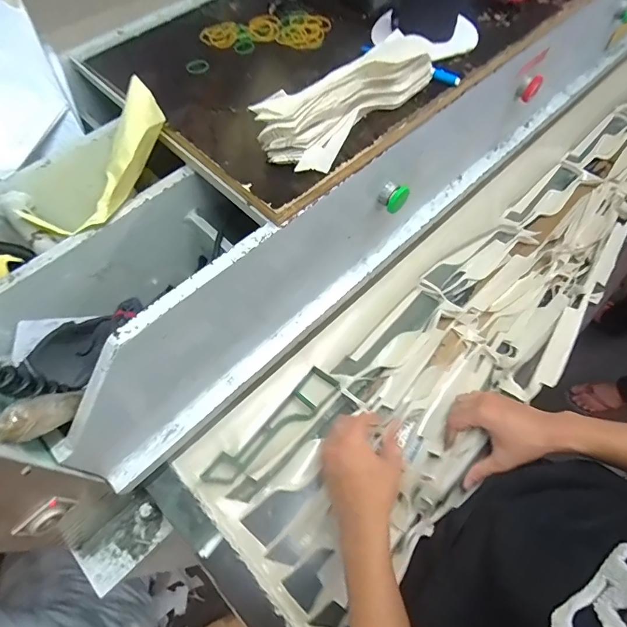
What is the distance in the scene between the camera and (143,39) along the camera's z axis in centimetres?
59.2

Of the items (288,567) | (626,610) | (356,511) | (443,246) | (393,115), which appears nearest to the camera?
(626,610)

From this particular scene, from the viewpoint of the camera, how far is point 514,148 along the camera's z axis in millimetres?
744

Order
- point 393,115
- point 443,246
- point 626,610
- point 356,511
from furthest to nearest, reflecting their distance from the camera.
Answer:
1. point 443,246
2. point 393,115
3. point 356,511
4. point 626,610

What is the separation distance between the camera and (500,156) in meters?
0.739

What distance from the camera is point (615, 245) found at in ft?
2.331

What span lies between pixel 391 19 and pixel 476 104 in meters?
0.522

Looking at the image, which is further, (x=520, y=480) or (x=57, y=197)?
(x=57, y=197)

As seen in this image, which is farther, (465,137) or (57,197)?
(465,137)

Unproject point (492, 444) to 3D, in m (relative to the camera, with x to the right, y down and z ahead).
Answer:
(0.222, 0.163, 0.511)

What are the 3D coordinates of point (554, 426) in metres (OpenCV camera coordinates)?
(0.286, 0.134, 0.486)

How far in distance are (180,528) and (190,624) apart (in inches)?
42.67

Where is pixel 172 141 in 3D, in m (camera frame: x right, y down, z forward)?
(-0.166, -0.202, 0.483)

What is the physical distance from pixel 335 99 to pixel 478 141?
81.9 centimetres

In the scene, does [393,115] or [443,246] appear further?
[443,246]

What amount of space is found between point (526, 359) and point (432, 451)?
0.196 m

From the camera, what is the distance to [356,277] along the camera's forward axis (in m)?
0.618

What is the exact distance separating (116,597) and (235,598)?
83.1 cm

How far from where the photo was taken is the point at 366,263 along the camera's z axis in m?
0.632

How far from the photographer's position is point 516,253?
2.387 feet

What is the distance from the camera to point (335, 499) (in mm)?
443

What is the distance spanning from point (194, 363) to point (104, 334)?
173 mm

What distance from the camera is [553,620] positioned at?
271 mm
